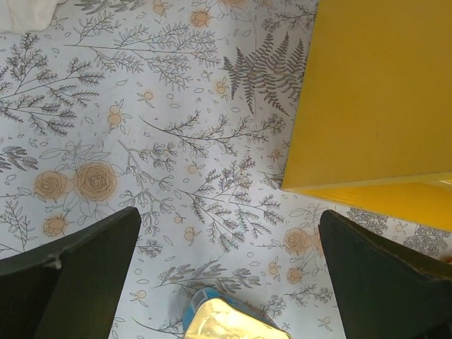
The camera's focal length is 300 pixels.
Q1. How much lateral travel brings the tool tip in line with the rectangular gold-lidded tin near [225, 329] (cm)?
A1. left: 0.3 centimeters

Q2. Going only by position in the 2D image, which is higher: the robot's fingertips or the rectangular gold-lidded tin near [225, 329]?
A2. the robot's fingertips

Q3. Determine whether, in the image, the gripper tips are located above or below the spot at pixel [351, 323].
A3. above

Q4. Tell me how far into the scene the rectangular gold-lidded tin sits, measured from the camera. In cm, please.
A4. 26.4 centimeters

